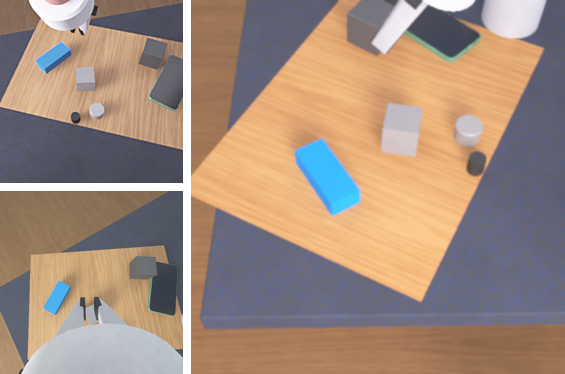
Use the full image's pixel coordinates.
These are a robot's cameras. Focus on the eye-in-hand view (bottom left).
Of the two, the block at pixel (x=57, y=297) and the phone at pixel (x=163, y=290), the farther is the phone.
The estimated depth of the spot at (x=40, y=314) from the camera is 298 mm.
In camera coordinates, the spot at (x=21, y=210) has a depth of 1415 mm.
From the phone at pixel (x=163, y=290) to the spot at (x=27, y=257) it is 1410 mm.
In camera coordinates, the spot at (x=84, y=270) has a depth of 335 mm.
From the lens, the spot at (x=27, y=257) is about 1280 mm away.
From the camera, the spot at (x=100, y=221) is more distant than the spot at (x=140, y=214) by 1062 mm.
